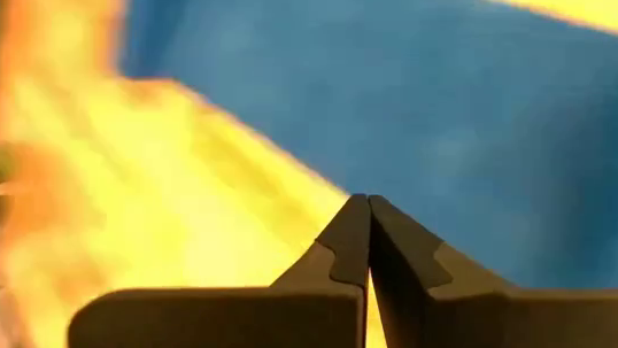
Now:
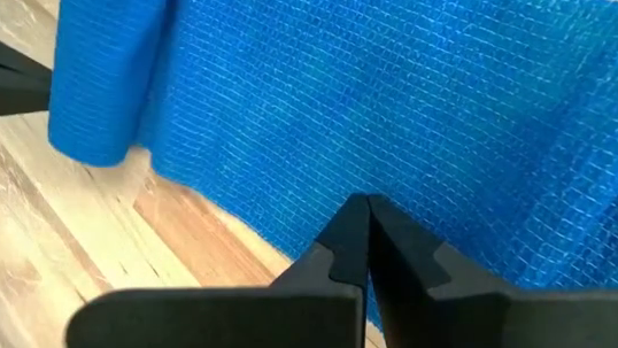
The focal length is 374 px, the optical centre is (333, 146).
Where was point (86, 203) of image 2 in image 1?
[160, 153]
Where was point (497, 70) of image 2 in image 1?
[381, 21]
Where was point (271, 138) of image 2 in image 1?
[271, 84]
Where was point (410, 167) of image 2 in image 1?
[343, 83]
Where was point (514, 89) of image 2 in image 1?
[389, 29]
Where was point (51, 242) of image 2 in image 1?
[134, 187]
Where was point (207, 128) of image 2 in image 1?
[235, 85]
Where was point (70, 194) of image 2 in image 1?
[149, 149]
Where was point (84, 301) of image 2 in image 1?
[155, 224]
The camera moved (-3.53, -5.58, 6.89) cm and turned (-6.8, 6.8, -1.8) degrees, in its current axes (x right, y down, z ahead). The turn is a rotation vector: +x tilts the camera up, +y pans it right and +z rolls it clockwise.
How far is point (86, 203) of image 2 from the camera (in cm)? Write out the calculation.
In image 1: (160, 153)
Lens distortion: small
Without the rotation = (160, 153) rotated by (6.8, -6.8, 1.8) degrees = (102, 101)
Shift in y = 101 - 203 = -102 px
Pixels from centre = 101 - 146 = -45 px
Depth = (focal length * move down - pixels from centre * move ahead) / shift = (374 * (-5.58) - (-45) * 6.89) / (-102) = (-2086.92 - (-310.05)) / (-102) = -1776.87 / (-102) = 17.4 cm
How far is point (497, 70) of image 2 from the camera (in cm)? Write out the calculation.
In image 1: (381, 21)
Lens distortion: small
Without the rotation = (381, 21) rotated by (6.8, -6.8, 1.8) degrees = (342, -28)
Shift in x = 342 - 497 = -155 px
Pixels from centre = 342 - 333 = 9 px
Depth = (focal length * move right - pixels from centre * move ahead) / shift = (374 * (-3.53) - 9 * 6.89) / (-155) = (-1320.22 - 62.01) / (-155) = -1382.23 / (-155) = 8.9 cm
